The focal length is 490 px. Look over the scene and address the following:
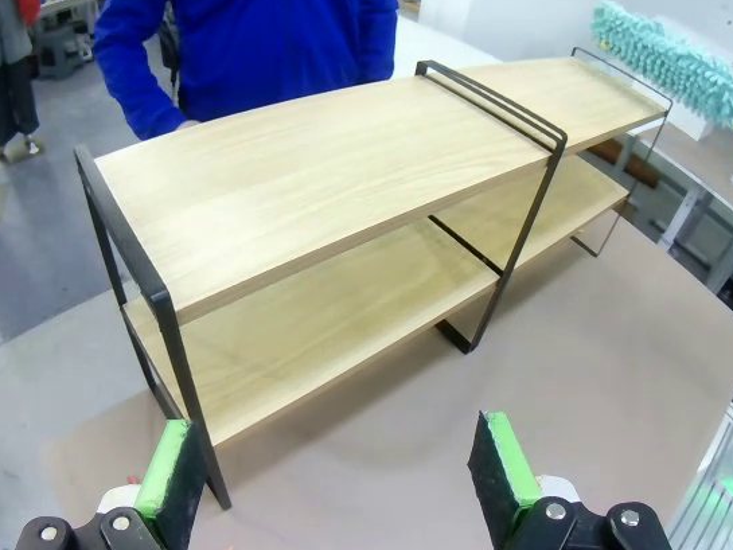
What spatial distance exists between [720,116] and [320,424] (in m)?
0.71

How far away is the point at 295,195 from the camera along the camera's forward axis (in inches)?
14.10

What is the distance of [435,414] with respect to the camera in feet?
2.06

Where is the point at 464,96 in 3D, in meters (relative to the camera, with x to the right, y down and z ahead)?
(0.115, -0.207, 0.533)

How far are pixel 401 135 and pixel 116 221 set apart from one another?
0.878 ft

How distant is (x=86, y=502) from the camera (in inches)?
18.22

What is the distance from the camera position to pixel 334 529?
504 mm

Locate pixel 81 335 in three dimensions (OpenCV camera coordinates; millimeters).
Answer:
(-1000, 204, 1503)

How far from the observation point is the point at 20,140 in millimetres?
2342

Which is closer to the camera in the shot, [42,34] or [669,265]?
[669,265]

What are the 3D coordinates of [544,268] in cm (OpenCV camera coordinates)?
(32.9, -1.5, 86.5)

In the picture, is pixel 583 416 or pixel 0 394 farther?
pixel 0 394

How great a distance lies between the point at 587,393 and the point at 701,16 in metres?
2.87

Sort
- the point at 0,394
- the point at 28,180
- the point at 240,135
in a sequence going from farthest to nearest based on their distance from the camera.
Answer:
the point at 28,180
the point at 0,394
the point at 240,135

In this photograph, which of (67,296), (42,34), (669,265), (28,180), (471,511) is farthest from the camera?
(42,34)

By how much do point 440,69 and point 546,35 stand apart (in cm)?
184.9

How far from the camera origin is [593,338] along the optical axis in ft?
2.50

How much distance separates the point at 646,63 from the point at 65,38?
3.58m

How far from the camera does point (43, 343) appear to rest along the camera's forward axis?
4.773 feet

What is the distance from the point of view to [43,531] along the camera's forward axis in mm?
80

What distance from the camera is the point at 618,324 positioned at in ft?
2.59

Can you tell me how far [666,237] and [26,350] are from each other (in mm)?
2515

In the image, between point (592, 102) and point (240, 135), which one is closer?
point (240, 135)
